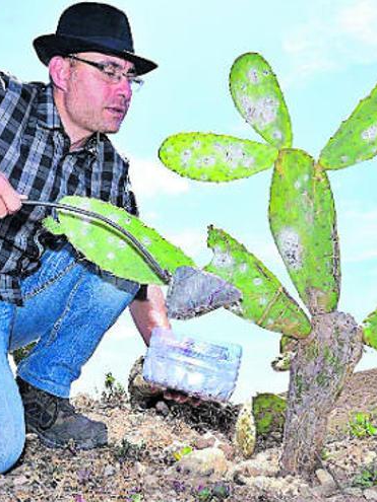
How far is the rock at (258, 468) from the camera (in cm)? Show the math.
Endpoints: (234, 469), (279, 469)
True size ≈ 11.3 cm
Size in pixels = 279 − 234 = 45 px
Focal length ≈ 710 px
Depth = focal length × true size / size in pixels = 710 × 11.3 / 45 = 178.3 cm
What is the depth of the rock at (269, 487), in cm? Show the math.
Endpoints: (243, 484), (308, 487)
True size ≈ 14.6 cm
Size in pixels = √((308 − 243)² + (487 − 484)²) = 65 px
Depth = focal length × true size / size in pixels = 710 × 14.6 / 65 = 159.5 cm
